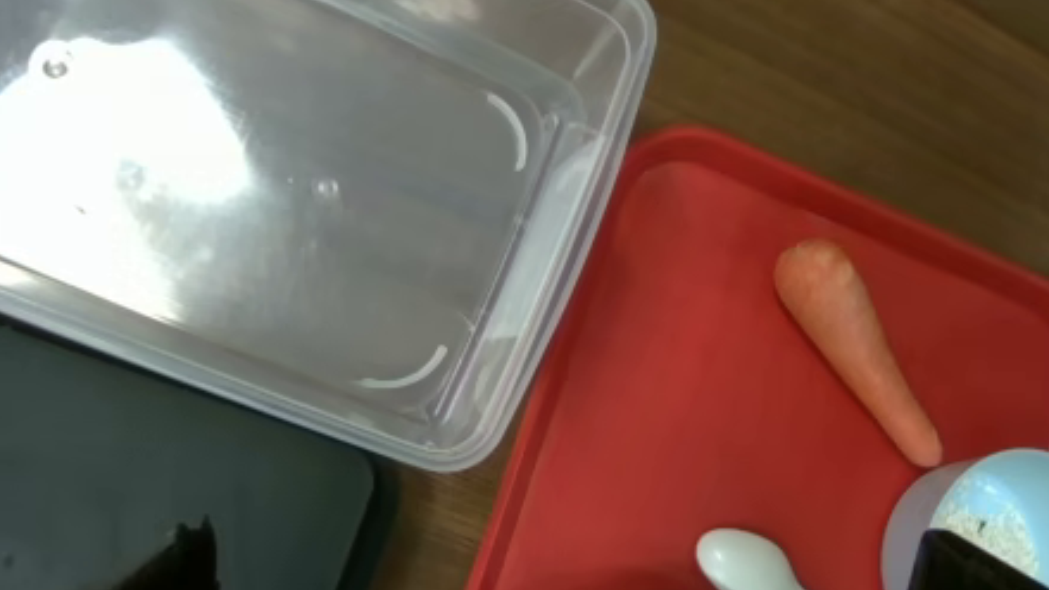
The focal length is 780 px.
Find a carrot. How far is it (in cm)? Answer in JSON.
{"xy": [824, 296], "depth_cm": 36.0}
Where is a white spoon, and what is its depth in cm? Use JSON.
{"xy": [745, 565], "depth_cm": 35.6}
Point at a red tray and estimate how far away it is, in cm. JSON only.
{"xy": [698, 429], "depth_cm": 37.2}
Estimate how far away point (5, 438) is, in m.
0.301
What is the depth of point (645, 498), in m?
0.361
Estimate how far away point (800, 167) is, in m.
0.406
